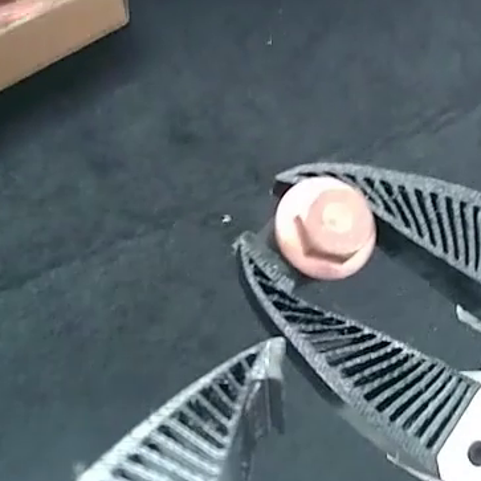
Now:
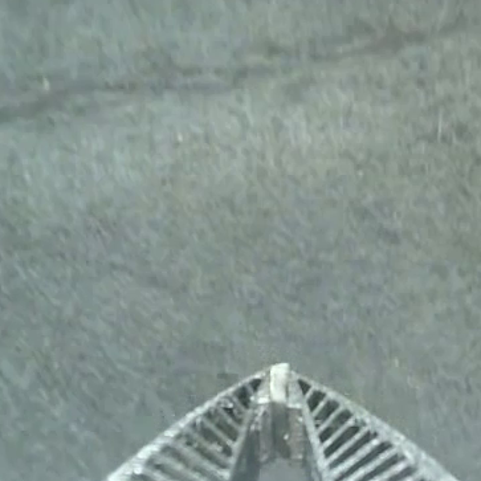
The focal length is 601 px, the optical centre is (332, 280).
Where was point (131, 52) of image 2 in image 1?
out of view
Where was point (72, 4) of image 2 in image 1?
out of view
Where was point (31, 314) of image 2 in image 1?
out of view
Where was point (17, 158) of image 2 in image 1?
out of view
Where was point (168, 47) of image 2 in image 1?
out of view
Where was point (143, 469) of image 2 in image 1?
on the gripper
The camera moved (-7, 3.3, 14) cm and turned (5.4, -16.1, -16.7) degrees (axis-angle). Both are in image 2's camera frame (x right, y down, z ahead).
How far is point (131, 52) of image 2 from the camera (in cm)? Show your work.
Same point in image 1: out of view, so can't triangulate
Estimated depth ≈ 16.2 cm
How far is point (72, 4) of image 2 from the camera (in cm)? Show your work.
Same point in image 1: out of view, so can't triangulate
Estimated depth ≈ 16.6 cm
